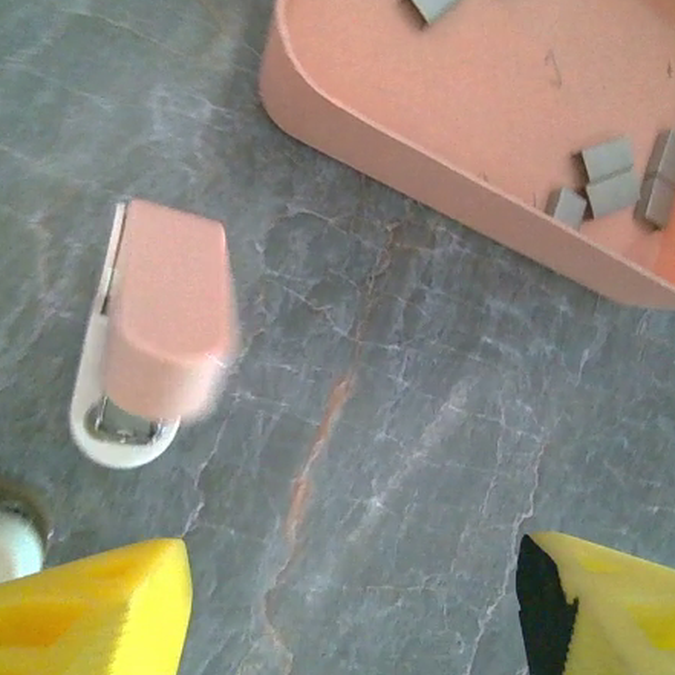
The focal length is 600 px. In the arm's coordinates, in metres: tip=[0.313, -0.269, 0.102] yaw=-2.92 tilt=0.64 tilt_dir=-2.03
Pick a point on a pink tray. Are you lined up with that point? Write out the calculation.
Pink tray: at (469, 110)
Where the gripper would land if lowered vertically: (228, 473)
Gap right in the image ≈ 0.082 m
Gap up in the image ≈ 0.117 m
Image right, in the arm's axes = (cos(yaw), sin(yaw)) = (cos(-2.92), sin(-2.92)) = (-0.976, -0.220)
Image up, in the arm's axes = (-sin(yaw), cos(yaw)) = (0.220, -0.976)
Move = gap right × image right + gap up × image up = 0.082 × (-0.976, -0.220) + 0.117 × (0.220, -0.976) = (-0.054, -0.132) m
Goal = tip + move = (0.313, -0.269) + (-0.054, -0.132) = (0.259, -0.401) m
Distance to move = √((-0.054)² + (-0.132)²) = 0.143 m
Lined up (within 0.02 m)? 0.143 ≥ 0.02, so no
